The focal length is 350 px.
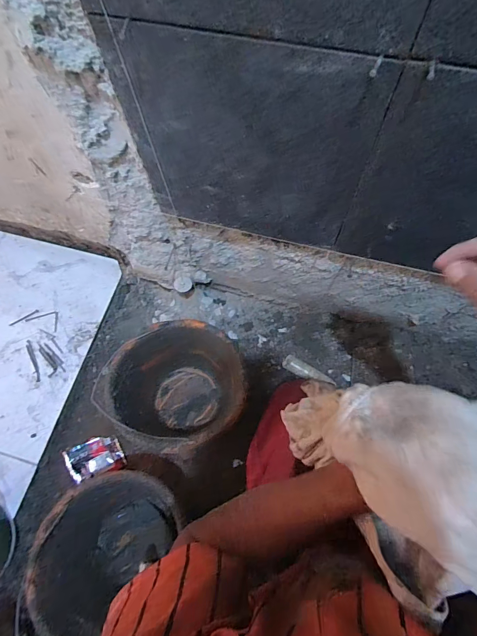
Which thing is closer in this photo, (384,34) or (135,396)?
(384,34)

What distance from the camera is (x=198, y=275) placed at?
2.746ft

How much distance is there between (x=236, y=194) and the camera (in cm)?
52.9

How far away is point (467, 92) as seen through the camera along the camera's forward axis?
0.307 meters

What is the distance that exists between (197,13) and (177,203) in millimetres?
290

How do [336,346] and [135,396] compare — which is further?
[336,346]

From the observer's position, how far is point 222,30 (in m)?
0.320

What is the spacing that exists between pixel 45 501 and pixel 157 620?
59.6 cm

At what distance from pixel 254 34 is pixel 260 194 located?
0.216m

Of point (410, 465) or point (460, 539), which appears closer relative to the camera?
point (460, 539)

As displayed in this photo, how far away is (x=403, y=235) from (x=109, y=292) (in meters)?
0.678

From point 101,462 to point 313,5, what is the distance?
2.647ft

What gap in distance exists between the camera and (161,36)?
337mm

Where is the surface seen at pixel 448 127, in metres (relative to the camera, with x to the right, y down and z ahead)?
(0.204, -0.185, 0.342)

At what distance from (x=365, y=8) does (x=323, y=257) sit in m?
0.384

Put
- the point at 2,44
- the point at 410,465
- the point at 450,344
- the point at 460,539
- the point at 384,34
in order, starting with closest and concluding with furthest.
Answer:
the point at 460,539 → the point at 410,465 → the point at 384,34 → the point at 2,44 → the point at 450,344

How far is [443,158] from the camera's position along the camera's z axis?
37.6 centimetres

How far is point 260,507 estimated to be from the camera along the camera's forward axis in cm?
35.2

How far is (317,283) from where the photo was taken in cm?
73.4

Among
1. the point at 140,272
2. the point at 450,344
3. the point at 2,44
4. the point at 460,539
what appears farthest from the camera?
the point at 140,272

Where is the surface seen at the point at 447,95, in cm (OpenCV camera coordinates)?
(18.6, -19.8, 31.4)

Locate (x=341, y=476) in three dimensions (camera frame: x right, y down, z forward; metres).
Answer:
(0.091, 0.139, 0.309)

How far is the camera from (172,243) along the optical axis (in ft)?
2.410
